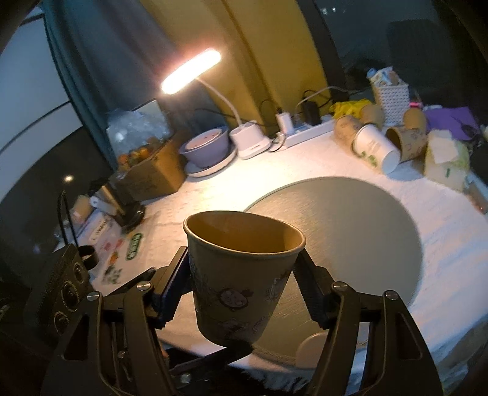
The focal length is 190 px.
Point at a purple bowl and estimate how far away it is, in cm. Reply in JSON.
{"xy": [207, 149], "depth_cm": 50.8}
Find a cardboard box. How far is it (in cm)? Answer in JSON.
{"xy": [160, 175], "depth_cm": 50.7}
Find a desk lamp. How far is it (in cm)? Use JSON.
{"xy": [248, 136], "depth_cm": 54.6}
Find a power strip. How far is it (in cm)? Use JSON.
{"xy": [305, 132], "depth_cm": 47.9}
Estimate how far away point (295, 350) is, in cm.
14.7
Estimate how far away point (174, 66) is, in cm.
42.9
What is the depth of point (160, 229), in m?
0.429
